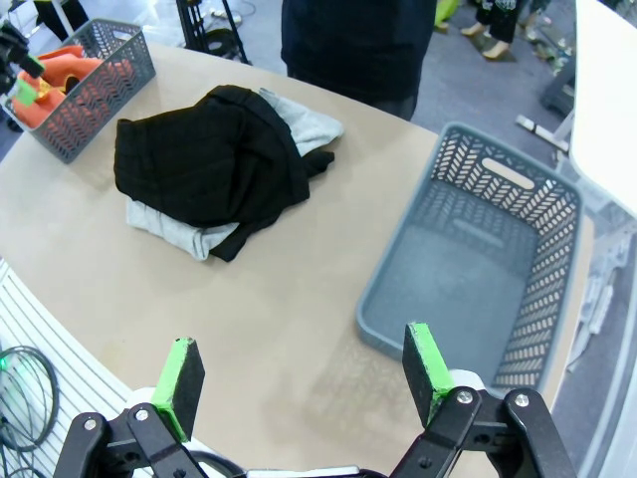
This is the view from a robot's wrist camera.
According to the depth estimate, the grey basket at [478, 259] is 49.6 cm from the camera.
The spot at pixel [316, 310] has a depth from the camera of 47.8 cm.
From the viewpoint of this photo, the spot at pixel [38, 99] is 50.5 cm away.
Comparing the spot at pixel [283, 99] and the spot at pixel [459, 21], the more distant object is the spot at pixel [459, 21].
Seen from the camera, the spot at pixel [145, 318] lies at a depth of 47.5 cm.
